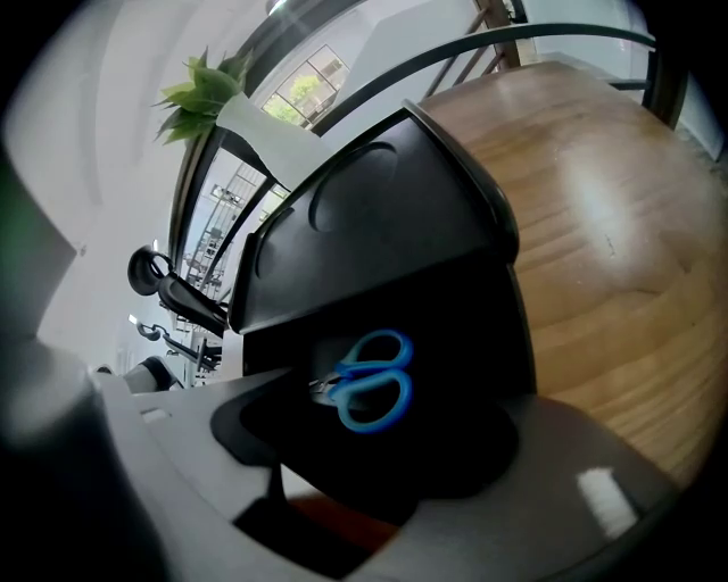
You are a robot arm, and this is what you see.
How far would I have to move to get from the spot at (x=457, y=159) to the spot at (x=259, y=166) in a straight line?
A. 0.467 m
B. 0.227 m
A
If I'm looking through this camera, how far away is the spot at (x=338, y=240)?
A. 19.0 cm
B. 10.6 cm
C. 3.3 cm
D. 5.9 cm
B
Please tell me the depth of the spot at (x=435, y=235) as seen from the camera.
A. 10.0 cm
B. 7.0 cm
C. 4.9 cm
B
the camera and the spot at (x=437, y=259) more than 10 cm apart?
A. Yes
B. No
B
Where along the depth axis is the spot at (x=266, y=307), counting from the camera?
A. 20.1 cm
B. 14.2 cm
B
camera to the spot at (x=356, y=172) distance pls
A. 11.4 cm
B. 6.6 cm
A
